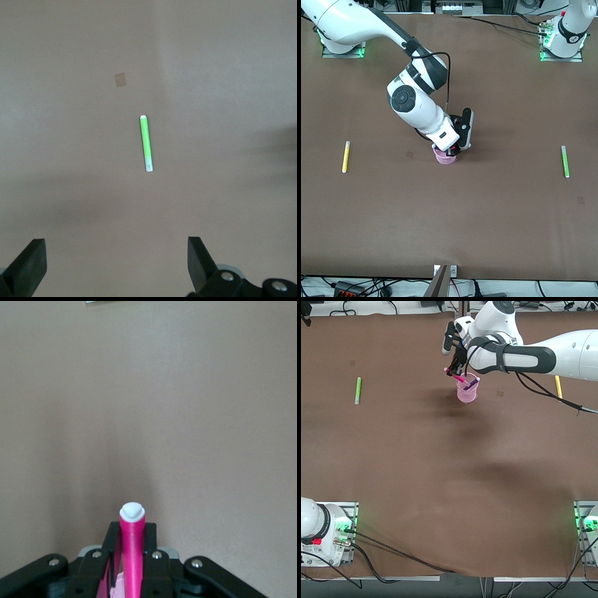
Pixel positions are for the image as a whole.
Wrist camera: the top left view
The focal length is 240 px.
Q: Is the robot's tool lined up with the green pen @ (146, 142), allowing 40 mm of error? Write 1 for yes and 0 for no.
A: 0
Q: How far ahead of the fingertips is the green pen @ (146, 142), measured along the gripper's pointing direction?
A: Approx. 41 cm
